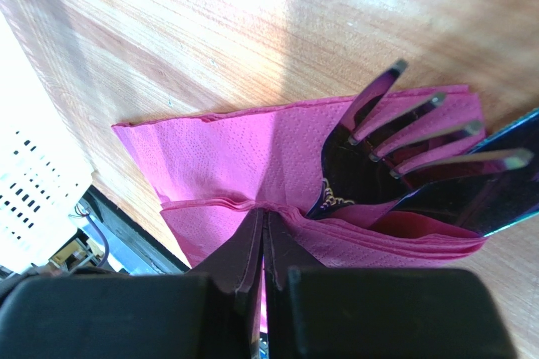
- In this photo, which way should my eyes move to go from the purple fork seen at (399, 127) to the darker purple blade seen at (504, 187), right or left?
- Right.
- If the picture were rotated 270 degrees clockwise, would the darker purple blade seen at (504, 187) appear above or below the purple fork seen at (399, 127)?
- Above.
